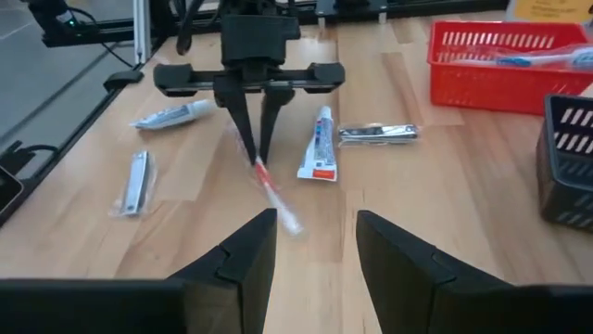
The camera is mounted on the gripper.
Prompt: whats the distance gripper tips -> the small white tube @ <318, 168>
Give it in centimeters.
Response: roughly 17.8 cm

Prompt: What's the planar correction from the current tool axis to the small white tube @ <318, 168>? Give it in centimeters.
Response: Shift 1.2 cm to the right and 4.3 cm down.

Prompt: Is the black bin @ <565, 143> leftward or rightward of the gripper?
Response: Hmm, right.

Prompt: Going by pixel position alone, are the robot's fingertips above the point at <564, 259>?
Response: Yes.

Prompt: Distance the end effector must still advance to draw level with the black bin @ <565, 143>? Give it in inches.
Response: The black bin @ <565, 143>: 6.5 in.

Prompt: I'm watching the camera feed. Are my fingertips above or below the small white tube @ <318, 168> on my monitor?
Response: The fingertips appear below the small white tube @ <318, 168> in the image.

